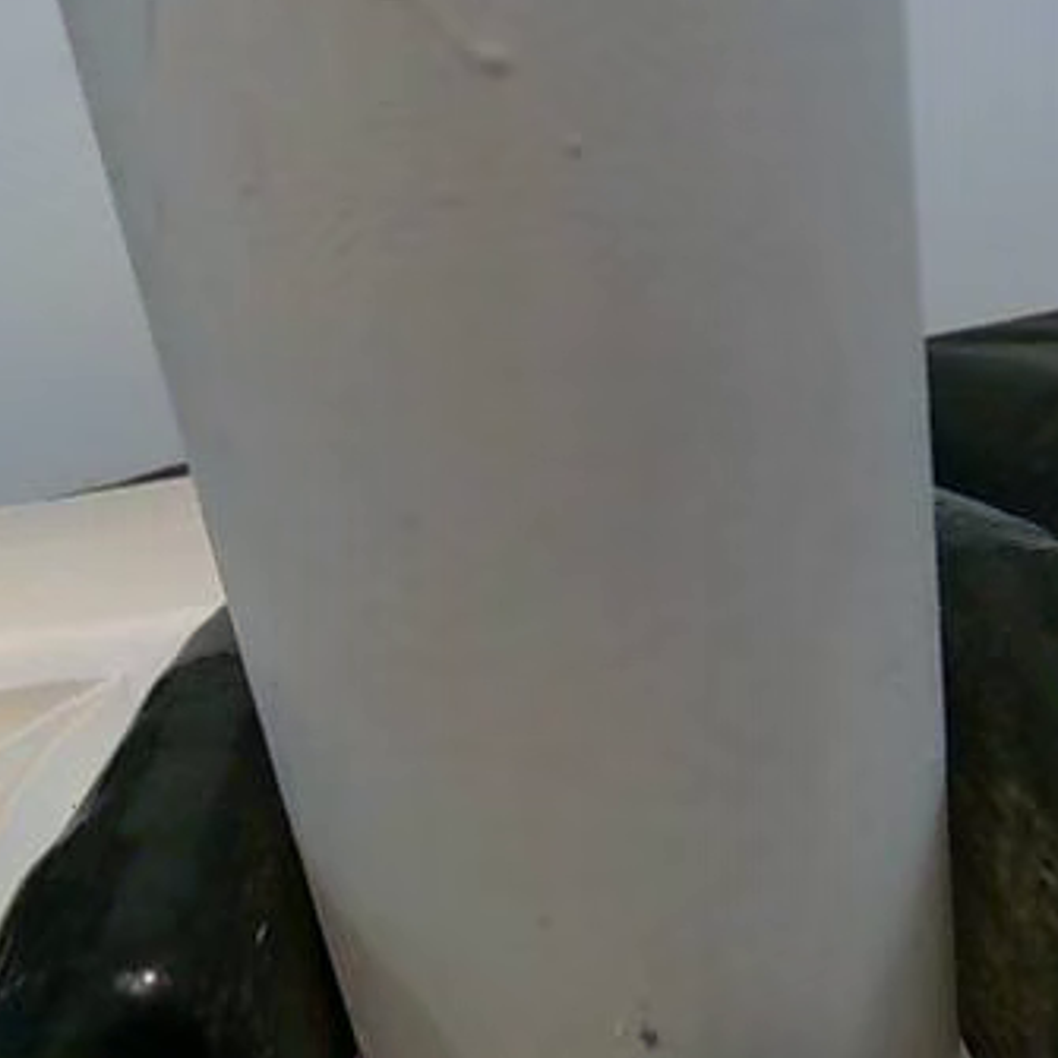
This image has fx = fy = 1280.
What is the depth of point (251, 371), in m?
0.06
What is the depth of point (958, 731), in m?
0.07
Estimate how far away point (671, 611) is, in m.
0.06
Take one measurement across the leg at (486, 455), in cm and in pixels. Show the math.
Actual size ≈ 3.5 cm
Edges: (197, 480), (927, 417)
Apparent size = √((927 - 197)² + (480 - 417)²) = 733 px
